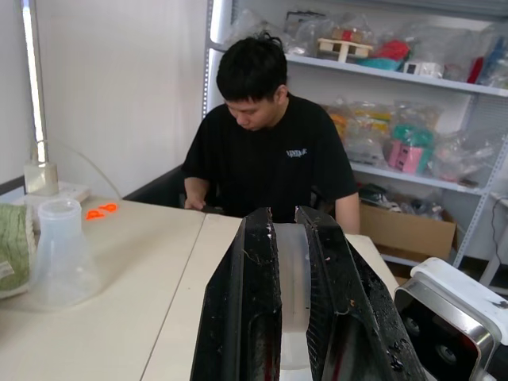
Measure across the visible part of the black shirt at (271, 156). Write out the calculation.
Actual span ≈ 44.9 cm
Opposite edges: (212, 182), (335, 129)
Apparent span = sqrt((335 - 212)^2 + (182 - 129)^2) = 134 px
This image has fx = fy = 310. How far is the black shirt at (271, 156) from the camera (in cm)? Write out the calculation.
Depth = focal length * actual span / apparent span = 310 * 44.9 / 134 = 103.9 cm
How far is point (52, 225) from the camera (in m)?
0.386
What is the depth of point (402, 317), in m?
0.148
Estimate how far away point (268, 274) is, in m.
0.066
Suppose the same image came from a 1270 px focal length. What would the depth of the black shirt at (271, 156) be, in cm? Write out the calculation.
Depth = focal length * actual span / apparent span = 1270 * 44.9 / 134 = 425.5 cm
